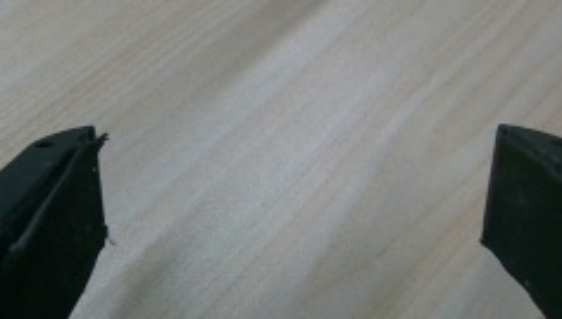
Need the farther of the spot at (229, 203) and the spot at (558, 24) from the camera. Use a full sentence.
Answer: For the spot at (229, 203) versus the spot at (558, 24), the deeper object is the spot at (558, 24).
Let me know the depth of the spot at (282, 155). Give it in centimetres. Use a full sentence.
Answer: The spot at (282, 155) appears at a camera distance of 14.0 centimeters.
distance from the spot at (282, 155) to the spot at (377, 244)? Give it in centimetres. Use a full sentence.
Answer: The real-world distance between the spot at (282, 155) and the spot at (377, 244) is approximately 3.3 centimeters.
